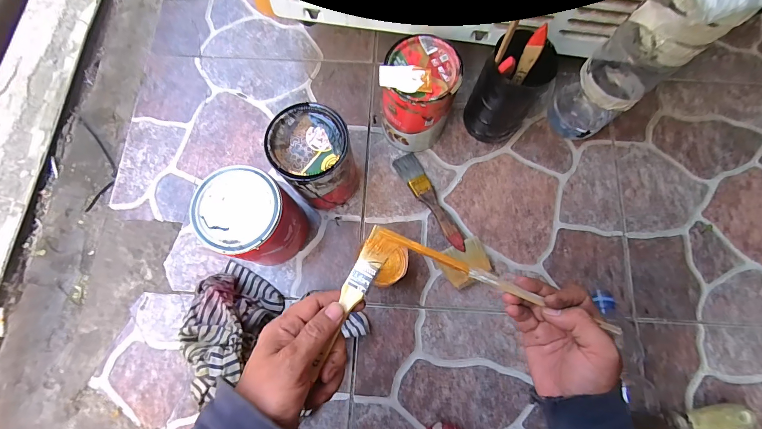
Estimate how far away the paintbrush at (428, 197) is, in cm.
49.9
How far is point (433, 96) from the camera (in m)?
0.43
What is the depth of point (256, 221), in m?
0.40
